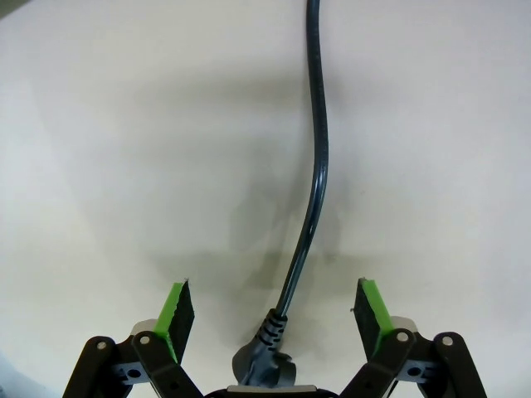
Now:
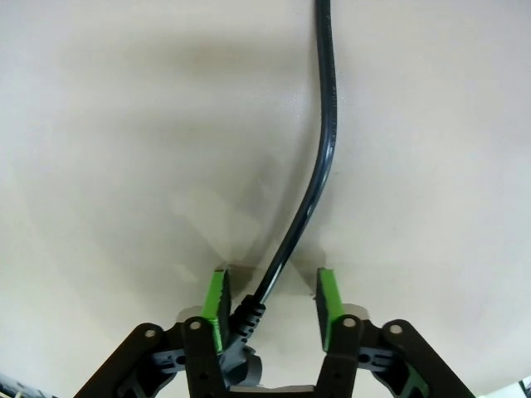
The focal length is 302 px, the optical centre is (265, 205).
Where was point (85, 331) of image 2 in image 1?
hidden
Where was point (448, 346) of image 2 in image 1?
[497, 339]
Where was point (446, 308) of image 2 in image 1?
[488, 301]
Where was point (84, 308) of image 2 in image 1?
hidden
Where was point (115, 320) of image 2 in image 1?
hidden
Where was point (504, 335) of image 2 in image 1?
out of view
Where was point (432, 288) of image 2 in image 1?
[469, 283]
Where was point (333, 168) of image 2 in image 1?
[347, 181]
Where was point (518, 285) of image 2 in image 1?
out of view
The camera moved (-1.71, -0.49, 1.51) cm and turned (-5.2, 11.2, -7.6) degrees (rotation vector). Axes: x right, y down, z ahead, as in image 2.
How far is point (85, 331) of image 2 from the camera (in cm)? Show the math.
Match in image 1: hidden, so can't triangulate
Estimated depth ≈ 16.7 cm
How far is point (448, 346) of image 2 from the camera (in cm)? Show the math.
Match in image 1: (497, 339)
Lens distortion: too large to triangulate
Estimated depth ≈ 19.4 cm
